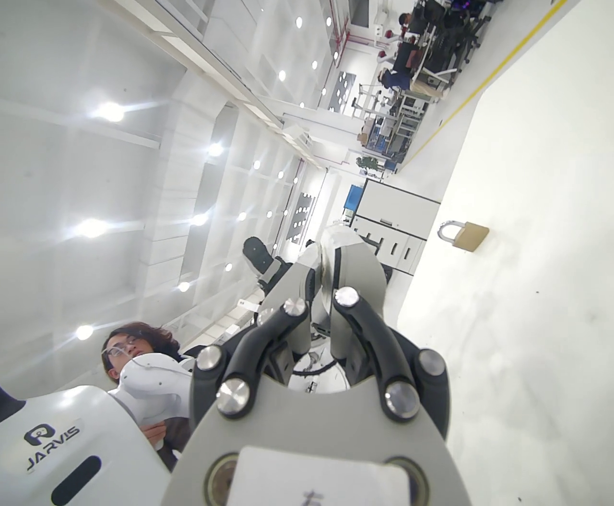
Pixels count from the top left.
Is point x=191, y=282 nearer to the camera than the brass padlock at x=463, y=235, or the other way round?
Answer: the brass padlock at x=463, y=235
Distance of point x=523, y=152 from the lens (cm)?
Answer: 31.4 cm
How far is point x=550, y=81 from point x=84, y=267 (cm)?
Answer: 469.5 cm
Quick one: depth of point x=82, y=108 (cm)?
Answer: 233.0 cm
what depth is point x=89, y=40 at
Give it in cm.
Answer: 219.0 cm
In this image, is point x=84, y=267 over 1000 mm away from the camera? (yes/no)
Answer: yes
